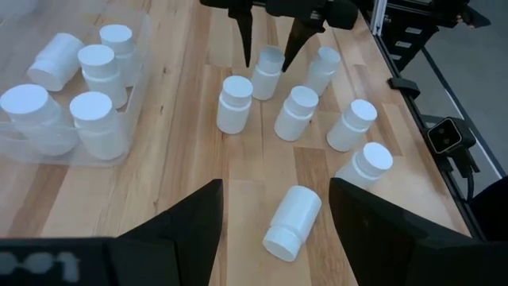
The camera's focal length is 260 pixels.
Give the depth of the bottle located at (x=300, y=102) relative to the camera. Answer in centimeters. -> Approx. 30.6 centimeters
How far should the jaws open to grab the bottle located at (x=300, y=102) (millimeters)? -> Approx. 38 millimeters
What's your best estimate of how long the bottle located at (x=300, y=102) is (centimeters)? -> Approx. 7.5 centimeters
